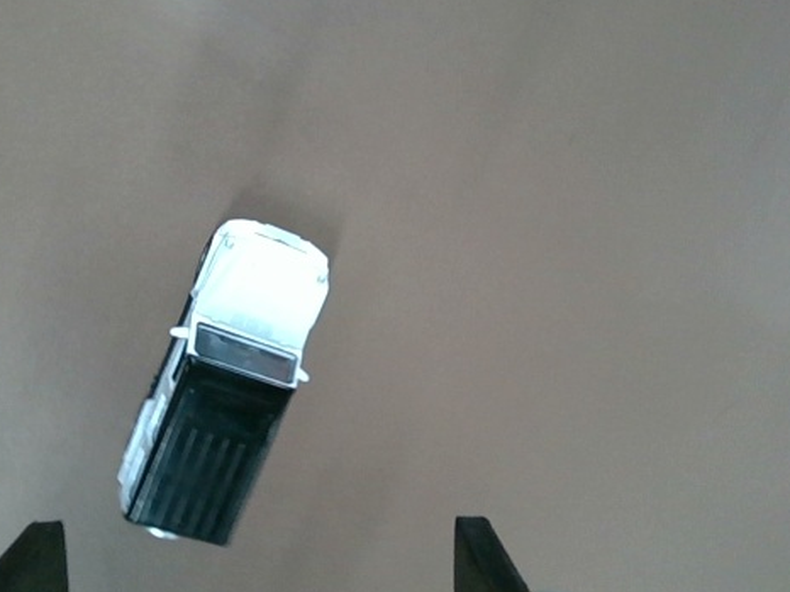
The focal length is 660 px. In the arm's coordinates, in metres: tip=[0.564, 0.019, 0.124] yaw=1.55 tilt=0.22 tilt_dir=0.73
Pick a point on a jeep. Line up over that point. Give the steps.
Jeep: pixel (224, 387)
Spot straight below the gripper: (241, 389)
Offset right in the picture ~ -0.007 m
Offset up in the picture ~ 0.002 m
Picture right, in the arm's axes = (cos(yaw), sin(yaw)) = (cos(1.55), sin(1.55)) = (0.021, 1.000)
Picture up, in the arm's axes = (-sin(yaw), cos(yaw)) = (-1.000, 0.021)
Move = offset right * picture right + offset up * picture up = -0.007 * (0.021, 1.000) + 0.002 * (-1.000, 0.021) = (-0.002, -0.007) m
New position = tip + move = (0.564, 0.019) + (-0.002, -0.007) = (0.562, 0.012) m
Distance to move = sqrt((-0.002)**2 + (-0.007)**2) = 0.007 m
Lined up to begin with (within 0.02 m)? 0.007 < 0.02, so yes
